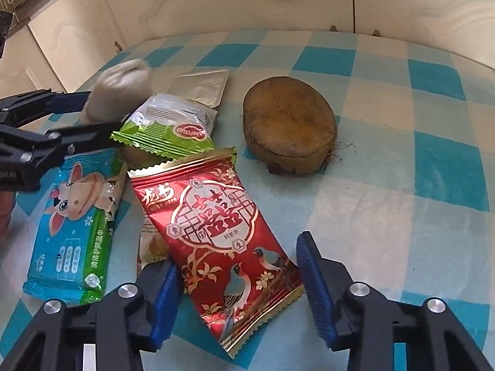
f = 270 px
(1) If the photo is rotated 90 degrees clockwise, which ends up farther right: the red wrapper or the round brown disc?
Solution: the round brown disc
(2) To check whether a tray fits between them, you run a ruler from the cartoon animal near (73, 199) toward the red wrapper. Which way in the picture does it point, right or left?
Solution: right
(3) Would a gripper starting at the right edge of the image have less or more risk of hitting the cartoon animal than one at the left edge?
Solution: less
(4) Suppose a cable pulls the red wrapper and the cartoon animal toward the lens at the same speed. Does the cartoon animal arrive first?
Solution: no
(5) Measuring in pixels up from the bottom edge of the photo, is the round brown disc at a lesser height than the cartoon animal?
Solution: no
